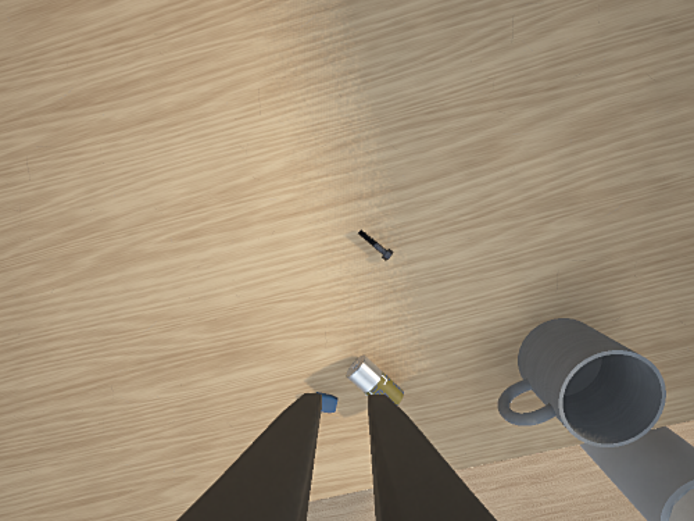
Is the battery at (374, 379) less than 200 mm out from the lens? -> No.
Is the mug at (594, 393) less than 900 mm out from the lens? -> Yes.
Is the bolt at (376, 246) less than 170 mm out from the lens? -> No.
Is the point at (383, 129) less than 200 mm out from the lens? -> No.
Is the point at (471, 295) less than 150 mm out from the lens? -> No.
